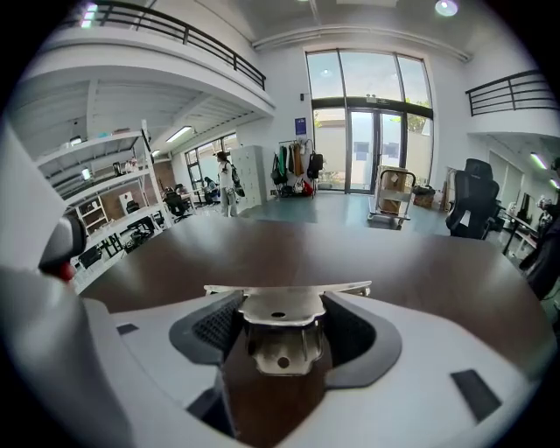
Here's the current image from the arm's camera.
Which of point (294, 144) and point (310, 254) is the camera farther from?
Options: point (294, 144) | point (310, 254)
point (294, 144)
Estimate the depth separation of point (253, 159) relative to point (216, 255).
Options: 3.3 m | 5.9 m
3.3 m
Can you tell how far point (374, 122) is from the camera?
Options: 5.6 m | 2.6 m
2.6 m
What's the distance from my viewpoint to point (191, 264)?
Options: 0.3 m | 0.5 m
0.3 m
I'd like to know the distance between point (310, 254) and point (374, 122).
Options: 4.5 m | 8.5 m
4.5 m
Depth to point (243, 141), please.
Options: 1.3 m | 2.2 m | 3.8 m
3.8 m
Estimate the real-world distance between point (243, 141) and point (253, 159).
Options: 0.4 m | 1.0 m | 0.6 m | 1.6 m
1.0 m
